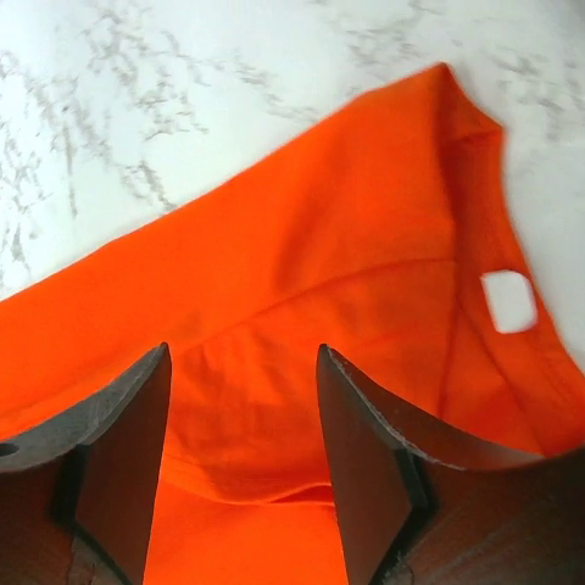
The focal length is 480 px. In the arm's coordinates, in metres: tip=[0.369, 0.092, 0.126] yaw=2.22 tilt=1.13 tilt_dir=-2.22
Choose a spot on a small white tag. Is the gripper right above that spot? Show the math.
Small white tag: pixel (510, 295)
Going straight down, the gripper lands at: (352, 369)
Gap right in the picture ≈ 0.073 m
Gap up in the picture ≈ 0.030 m
Picture right, in the arm's axes = (cos(yaw), sin(yaw)) = (cos(2.22), sin(2.22)) = (-0.605, 0.797)
Picture up, in the arm's axes = (-sin(yaw), cos(yaw)) = (-0.797, -0.605)
Move = gap right · picture right + gap up · picture up = 0.073 · (-0.605, 0.797) + 0.030 · (-0.797, -0.605) = (-0.068, 0.040) m
Goal = tip + move = (0.369, 0.092) + (-0.068, 0.040) = (0.301, 0.132) m
Length of the move = √((-0.068)² + 0.040²) = 0.079 m
Lined up (within 0.02 m)? 0.079 ≥ 0.02, so no
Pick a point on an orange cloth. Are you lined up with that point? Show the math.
Orange cloth: pixel (352, 243)
Going straight down, the gripper lands at: (352, 369)
Gap right in the picture ≈ 0.005 m
Gap up in the picture ≈ 0.064 m
Picture right, in the arm's axes = (cos(yaw), sin(yaw)) = (cos(2.22), sin(2.22)) = (-0.605, 0.797)
Picture up, in the arm's axes = (-sin(yaw), cos(yaw)) = (-0.797, -0.605)
Move = gap right · picture right + gap up · picture up = 0.005 · (-0.605, 0.797) + 0.064 · (-0.797, -0.605) = (-0.054, -0.035) m
Goal = tip + move = (0.369, 0.092) + (-0.054, -0.035) = (0.315, 0.057) m
Length of the move = √((-0.054)² + (-0.035)²) = 0.064 m
Lined up (within 0.02 m)? 0.064 ≥ 0.02, so no
